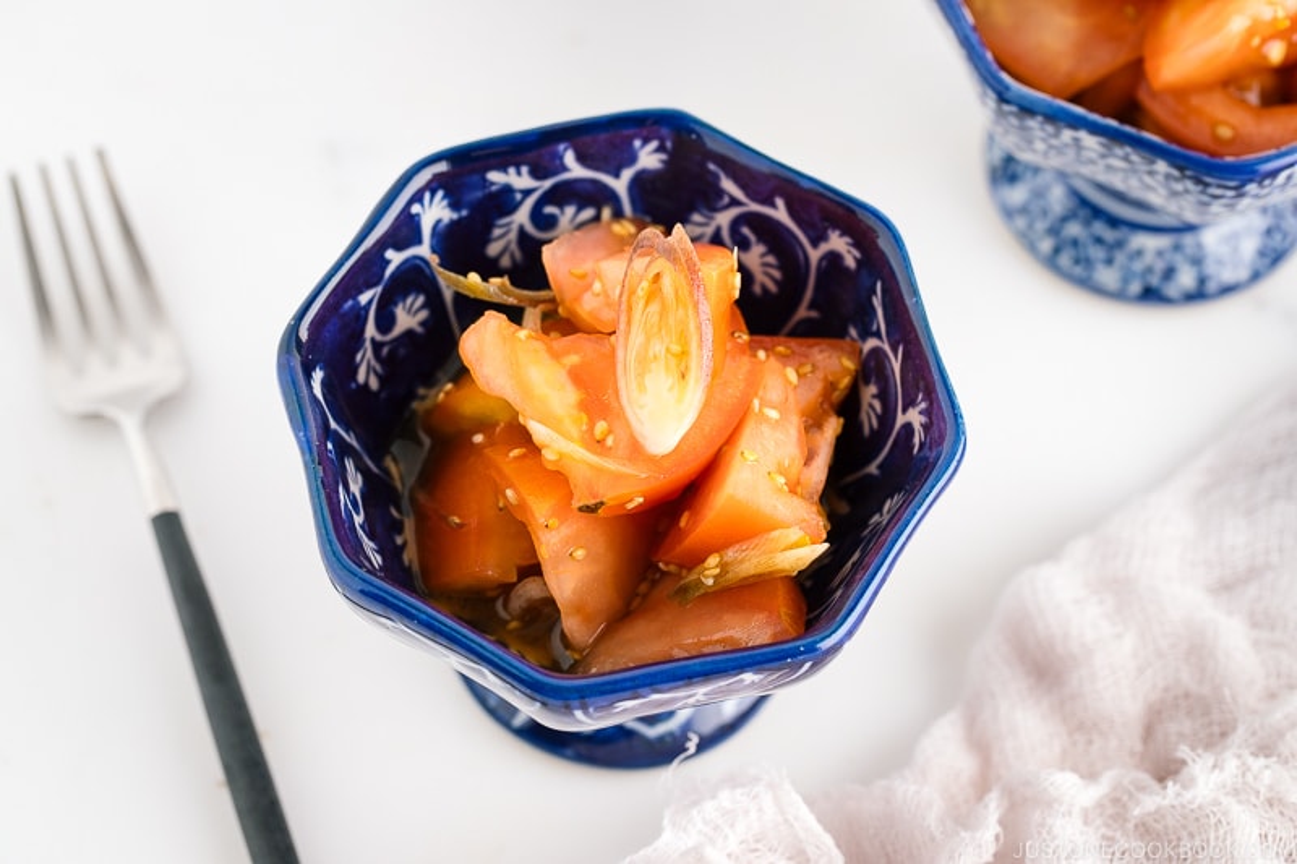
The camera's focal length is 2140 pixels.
The breadth of the tomato slice with seeds seen at (597, 415) is about 27 mm.
For the scalloped bowl rim seen at (647, 673), the width is 96 mm.
From the image, the width of the blue and white ceramic bowl seen at (503, 232) is estimated at 110 mm.
